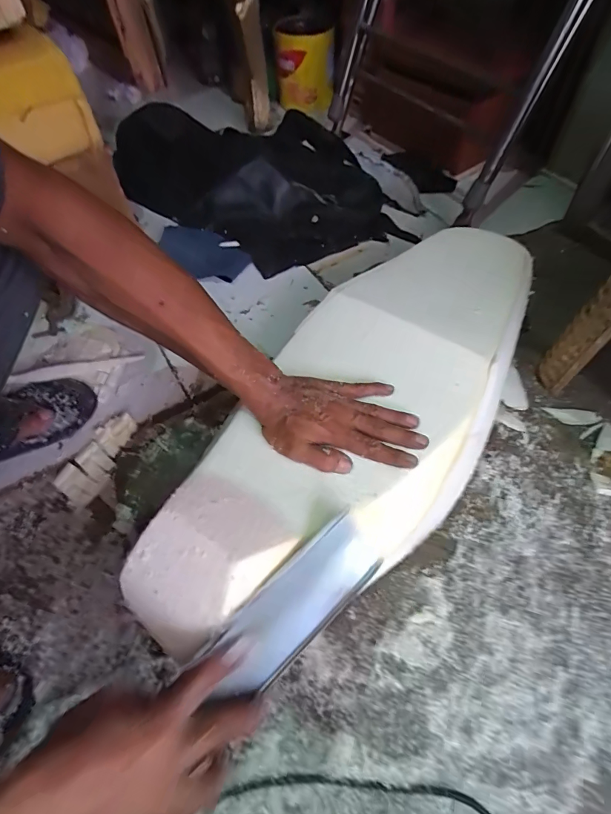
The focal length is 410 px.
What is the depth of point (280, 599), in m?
0.351
